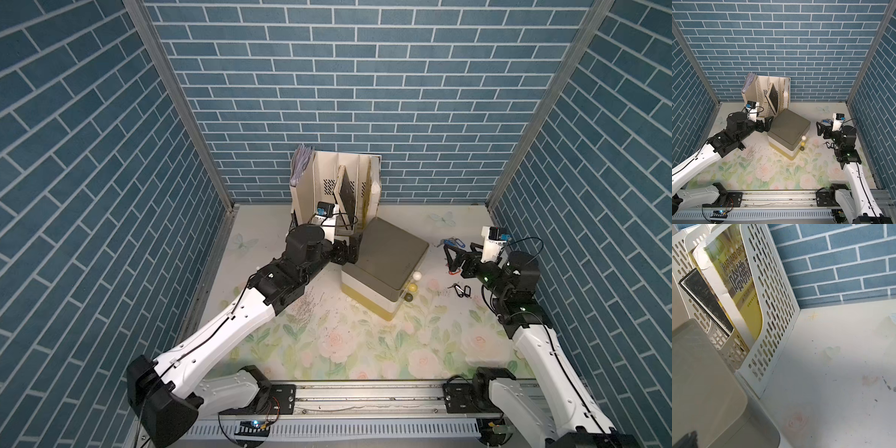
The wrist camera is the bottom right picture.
**Question:** Distance of the spot at pixel (850, 266) from camera < 30 cm?
**Answer:** no

**Question:** I want to know how far the spot at pixel (836, 237) is from the camera. (in cm) Tell me briefly.
**Answer:** Approximately 47 cm.

**Question:** Tell me the distance between the camera and the spot at pixel (830, 259). (in cm) Tell me briefly.
**Answer:** Approximately 51 cm.

**Question:** Ranking the spot at pixel (692, 257) and the spot at pixel (775, 242) by distance from the camera, which comes out farther? Tell me briefly.
**Answer:** The spot at pixel (775, 242) lies farther out.

**Question:** Next: the spot at pixel (817, 318) or the spot at pixel (769, 289), which is closer to the camera? Tell me briefly.
**Answer:** The closer one is the spot at pixel (769, 289).

**Question:** Now find how far the spot at pixel (850, 266) is from the spot at pixel (817, 318). (in cm) Tell me briefly.
**Answer:** Roughly 15 cm in a straight line.

